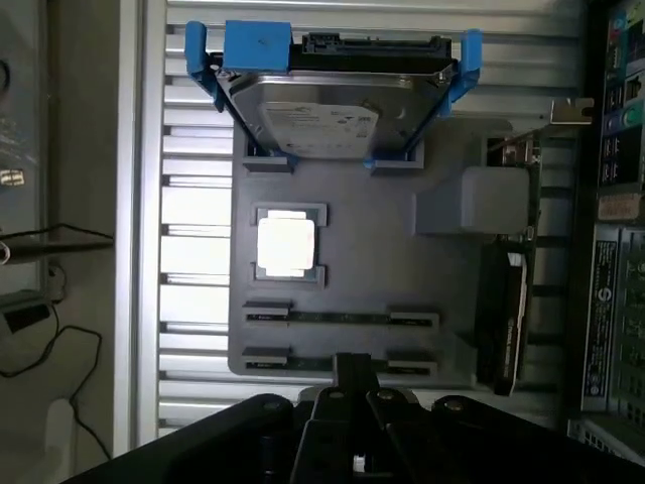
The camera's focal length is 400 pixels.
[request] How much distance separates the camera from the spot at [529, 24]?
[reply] 310 mm.
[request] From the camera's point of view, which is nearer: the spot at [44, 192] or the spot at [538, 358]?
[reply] The spot at [538, 358].
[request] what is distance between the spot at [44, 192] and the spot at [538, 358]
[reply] 1224 mm.
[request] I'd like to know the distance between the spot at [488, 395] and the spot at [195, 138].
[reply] 316 mm.
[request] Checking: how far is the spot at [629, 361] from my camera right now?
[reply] 282 mm.
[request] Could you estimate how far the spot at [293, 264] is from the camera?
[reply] 297 mm.
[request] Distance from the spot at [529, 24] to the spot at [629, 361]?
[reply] 266 mm.
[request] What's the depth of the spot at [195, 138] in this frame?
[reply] 319 mm.
